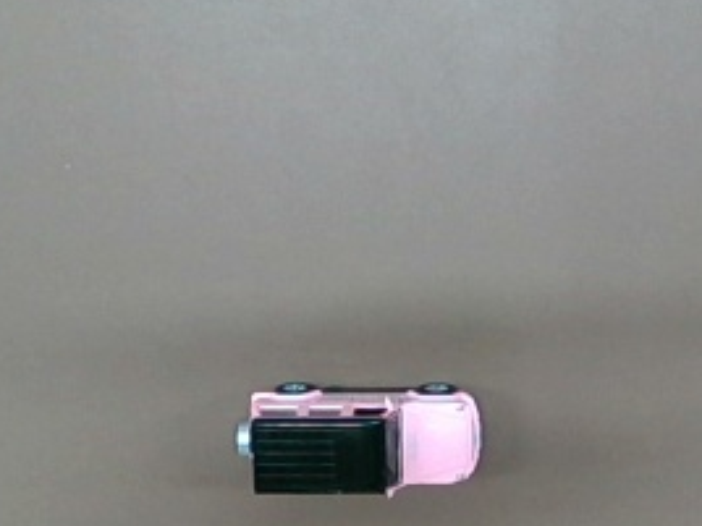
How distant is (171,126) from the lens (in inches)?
22.39

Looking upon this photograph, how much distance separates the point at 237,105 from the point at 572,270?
0.676ft

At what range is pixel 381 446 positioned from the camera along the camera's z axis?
0.53 m

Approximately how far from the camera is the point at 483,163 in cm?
55.6

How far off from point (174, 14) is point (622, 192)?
263 millimetres

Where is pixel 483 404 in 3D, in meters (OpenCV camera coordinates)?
(0.076, 0.081, 0.574)

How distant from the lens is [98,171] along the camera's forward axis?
0.58m

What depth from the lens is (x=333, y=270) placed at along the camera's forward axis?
0.57m

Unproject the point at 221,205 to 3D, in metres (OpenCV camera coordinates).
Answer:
(-0.072, -0.032, 0.572)

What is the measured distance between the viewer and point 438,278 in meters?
0.57

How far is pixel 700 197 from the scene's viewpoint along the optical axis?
1.797ft

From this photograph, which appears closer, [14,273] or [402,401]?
[402,401]

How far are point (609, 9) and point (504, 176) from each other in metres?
0.10

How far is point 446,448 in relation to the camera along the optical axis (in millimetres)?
545

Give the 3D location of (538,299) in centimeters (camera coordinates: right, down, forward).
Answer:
(10.5, 2.1, 56.3)

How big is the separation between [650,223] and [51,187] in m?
0.34

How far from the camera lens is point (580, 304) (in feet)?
1.84

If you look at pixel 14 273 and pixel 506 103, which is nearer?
pixel 506 103

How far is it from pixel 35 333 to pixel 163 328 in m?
0.07

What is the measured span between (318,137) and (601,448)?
23.8 cm
